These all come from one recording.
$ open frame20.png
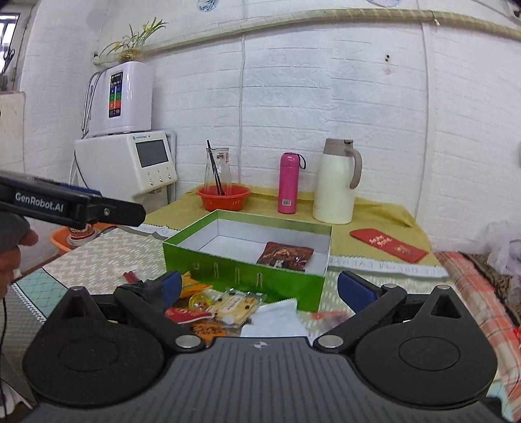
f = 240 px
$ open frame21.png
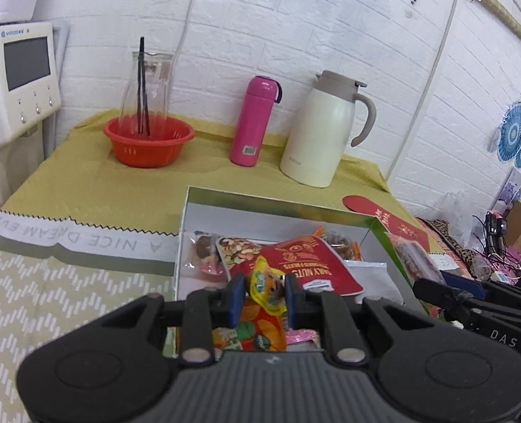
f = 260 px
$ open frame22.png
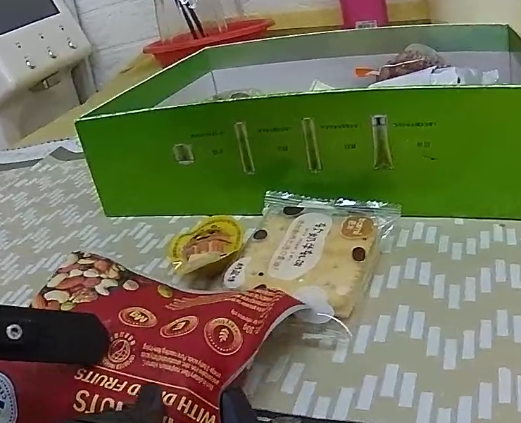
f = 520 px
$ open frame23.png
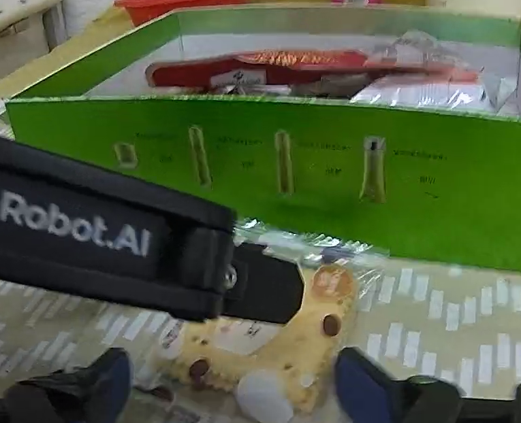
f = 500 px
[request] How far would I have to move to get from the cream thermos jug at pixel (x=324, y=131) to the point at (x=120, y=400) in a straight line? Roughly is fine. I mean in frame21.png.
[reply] 22 inches
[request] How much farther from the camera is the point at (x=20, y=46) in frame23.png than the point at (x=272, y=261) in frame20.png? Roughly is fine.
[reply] 10 inches
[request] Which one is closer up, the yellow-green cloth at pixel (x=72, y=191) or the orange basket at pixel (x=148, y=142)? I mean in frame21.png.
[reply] the yellow-green cloth
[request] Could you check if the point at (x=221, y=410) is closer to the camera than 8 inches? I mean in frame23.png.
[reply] yep
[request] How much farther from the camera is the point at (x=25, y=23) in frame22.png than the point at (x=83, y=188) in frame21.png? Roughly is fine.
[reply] 15 inches
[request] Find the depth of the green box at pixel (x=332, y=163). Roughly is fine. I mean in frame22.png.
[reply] 11 inches
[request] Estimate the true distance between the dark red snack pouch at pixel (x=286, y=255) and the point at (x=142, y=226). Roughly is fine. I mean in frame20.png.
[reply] 17 inches
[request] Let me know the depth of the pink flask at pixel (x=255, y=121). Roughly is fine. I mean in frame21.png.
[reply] 21 inches
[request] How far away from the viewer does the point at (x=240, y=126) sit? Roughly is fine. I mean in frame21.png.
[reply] 21 inches
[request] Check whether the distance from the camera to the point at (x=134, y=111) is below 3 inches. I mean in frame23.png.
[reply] nope
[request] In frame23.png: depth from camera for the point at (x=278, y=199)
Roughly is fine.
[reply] 8 inches
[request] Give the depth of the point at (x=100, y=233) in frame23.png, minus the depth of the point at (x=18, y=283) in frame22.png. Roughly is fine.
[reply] -8 inches
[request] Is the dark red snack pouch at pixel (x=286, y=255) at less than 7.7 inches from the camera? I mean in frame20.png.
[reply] nope
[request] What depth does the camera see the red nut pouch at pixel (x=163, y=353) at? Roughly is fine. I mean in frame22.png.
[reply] 6 inches
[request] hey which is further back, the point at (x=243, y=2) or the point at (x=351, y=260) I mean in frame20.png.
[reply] the point at (x=243, y=2)
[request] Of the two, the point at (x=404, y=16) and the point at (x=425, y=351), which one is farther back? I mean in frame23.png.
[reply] the point at (x=404, y=16)
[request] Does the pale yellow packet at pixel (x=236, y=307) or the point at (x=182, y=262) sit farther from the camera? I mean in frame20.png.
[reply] the point at (x=182, y=262)
